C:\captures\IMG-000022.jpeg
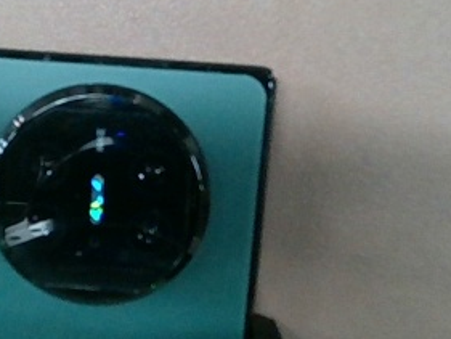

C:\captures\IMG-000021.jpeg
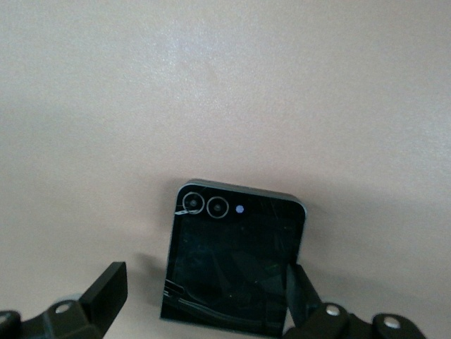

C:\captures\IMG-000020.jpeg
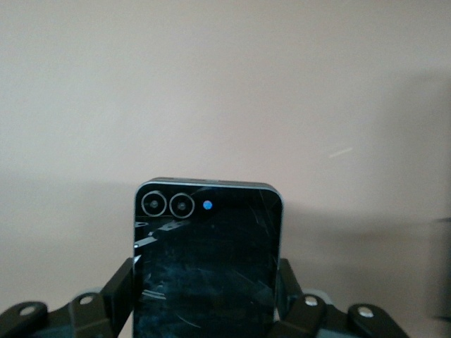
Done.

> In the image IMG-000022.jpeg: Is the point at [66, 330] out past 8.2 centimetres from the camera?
Yes.
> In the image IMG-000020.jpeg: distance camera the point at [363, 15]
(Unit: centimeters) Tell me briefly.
About 25 centimetres.
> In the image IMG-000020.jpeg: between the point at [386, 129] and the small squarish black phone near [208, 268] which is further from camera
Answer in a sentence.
The more distant is the point at [386, 129].
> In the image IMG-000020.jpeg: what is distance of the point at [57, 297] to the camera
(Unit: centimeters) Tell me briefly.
Roughly 23 centimetres.
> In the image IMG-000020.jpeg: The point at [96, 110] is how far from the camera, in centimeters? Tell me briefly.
Roughly 23 centimetres from the viewpoint.
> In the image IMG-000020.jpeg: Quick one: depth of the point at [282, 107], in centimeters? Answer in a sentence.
The point at [282, 107] sits about 24 centimetres away.
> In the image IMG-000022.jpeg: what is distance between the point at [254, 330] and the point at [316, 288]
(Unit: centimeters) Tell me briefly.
Approximately 2 centimetres.
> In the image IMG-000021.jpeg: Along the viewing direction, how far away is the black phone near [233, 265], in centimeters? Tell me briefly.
Roughly 15 centimetres.
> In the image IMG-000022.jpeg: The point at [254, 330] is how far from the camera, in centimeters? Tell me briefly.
Maybe 15 centimetres.
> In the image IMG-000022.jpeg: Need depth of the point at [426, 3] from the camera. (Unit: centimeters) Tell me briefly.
14 centimetres.
